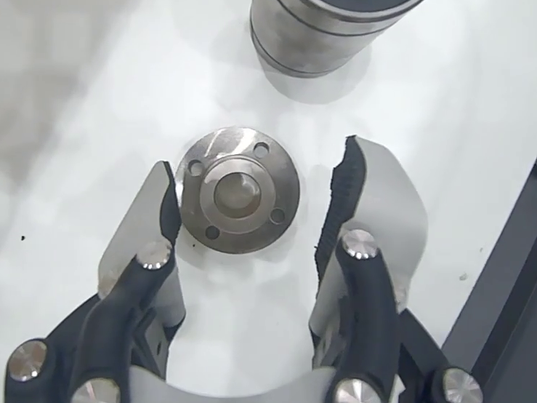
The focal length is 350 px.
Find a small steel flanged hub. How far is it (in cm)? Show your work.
Pixel: (240, 180)
Endpoints: (232, 126), (246, 251)
Span in the image = sqrt((246 - 232)**2 + (251 - 126)**2) = 126 px
Physical span ~ 5.1 cm
Distance = focal length * physical span / span in the image = 350 * 5.1 / 126 = 14.2 cm
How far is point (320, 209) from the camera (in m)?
0.160
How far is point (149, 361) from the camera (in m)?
0.079
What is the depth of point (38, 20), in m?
0.156
